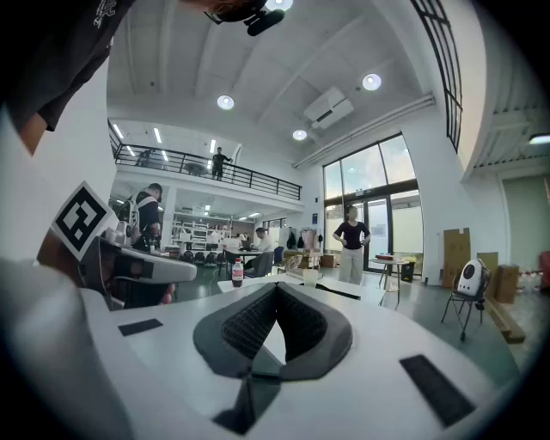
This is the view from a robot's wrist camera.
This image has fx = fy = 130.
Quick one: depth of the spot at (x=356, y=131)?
About 3.5 m
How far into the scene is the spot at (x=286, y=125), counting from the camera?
About 4.5 m
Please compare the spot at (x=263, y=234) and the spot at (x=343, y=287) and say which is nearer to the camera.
The spot at (x=343, y=287)
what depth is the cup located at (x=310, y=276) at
About 0.6 m
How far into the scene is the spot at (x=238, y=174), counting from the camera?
About 4.6 m
